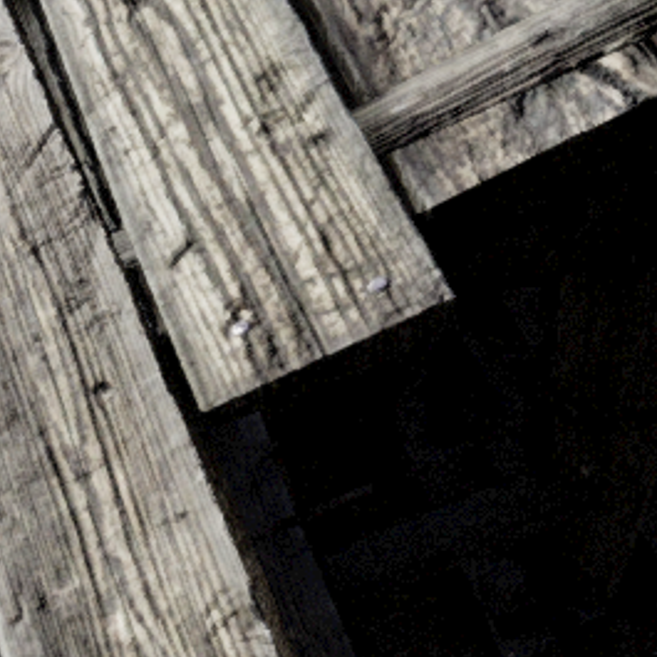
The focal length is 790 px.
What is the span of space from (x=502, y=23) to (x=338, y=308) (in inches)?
25.1

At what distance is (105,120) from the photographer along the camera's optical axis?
1617 millimetres

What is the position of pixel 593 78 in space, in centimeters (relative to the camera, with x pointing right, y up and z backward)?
(45, 44, -153)

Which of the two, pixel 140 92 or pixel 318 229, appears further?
pixel 140 92

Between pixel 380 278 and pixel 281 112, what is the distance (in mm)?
389

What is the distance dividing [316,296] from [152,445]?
40 cm

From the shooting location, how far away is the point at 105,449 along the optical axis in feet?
4.57

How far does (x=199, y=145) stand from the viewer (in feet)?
5.10

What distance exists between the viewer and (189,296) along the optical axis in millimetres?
1474

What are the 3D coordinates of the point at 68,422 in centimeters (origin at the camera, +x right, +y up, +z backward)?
(-49, -18, -142)

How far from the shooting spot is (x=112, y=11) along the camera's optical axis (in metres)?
1.69

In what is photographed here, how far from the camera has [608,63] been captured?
1538 millimetres

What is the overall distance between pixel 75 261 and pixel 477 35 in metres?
0.88

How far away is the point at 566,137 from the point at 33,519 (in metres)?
1.17

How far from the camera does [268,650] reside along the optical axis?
1.25 m

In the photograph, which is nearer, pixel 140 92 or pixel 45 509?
pixel 45 509

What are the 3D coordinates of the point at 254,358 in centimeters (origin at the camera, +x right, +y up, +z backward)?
(-14, -6, -142)

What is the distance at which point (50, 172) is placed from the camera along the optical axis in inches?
62.9

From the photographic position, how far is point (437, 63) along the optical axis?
5.21ft

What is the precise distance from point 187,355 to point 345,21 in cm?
75
